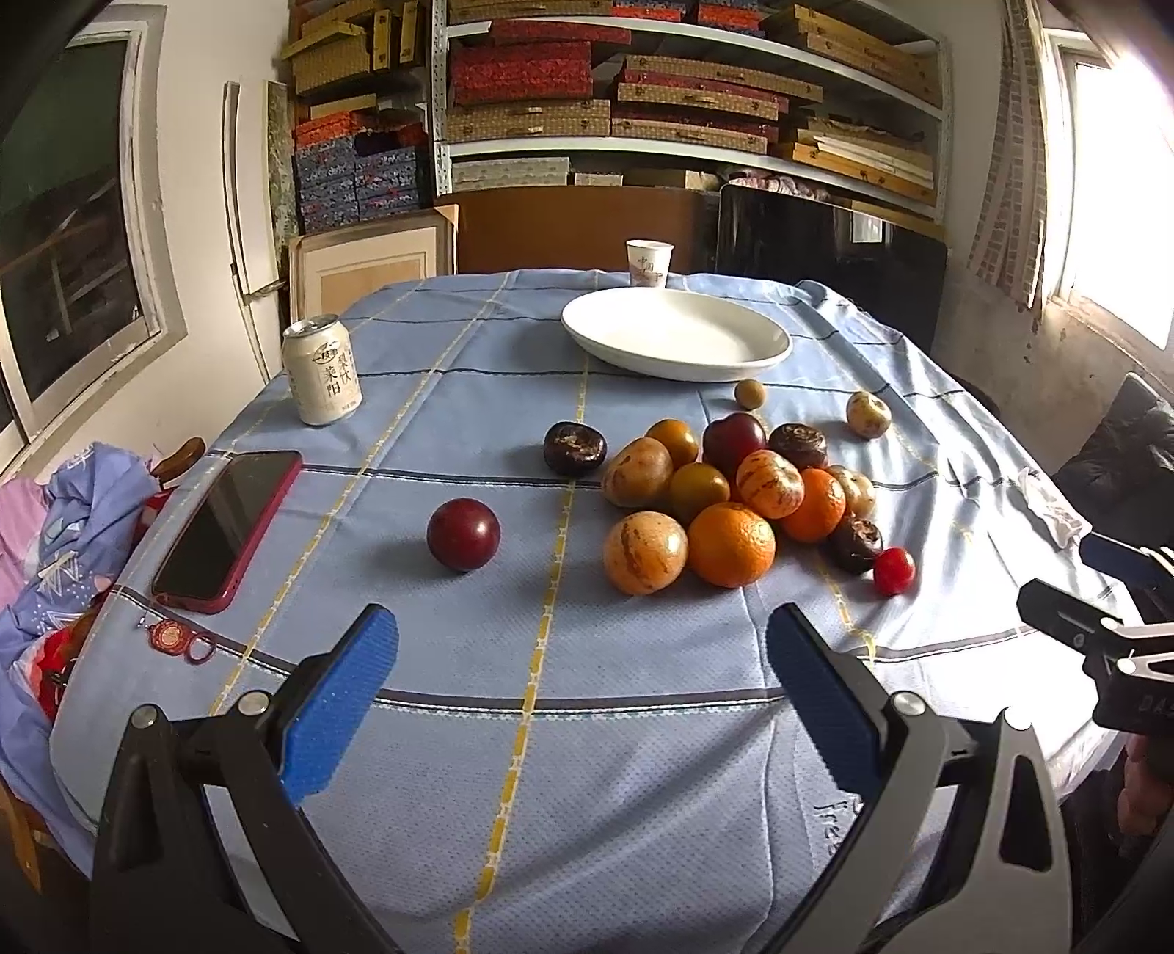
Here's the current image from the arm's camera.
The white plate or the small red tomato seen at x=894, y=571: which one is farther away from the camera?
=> the white plate
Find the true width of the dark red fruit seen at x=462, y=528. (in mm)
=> about 39 millimeters
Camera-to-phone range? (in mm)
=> about 220 millimeters
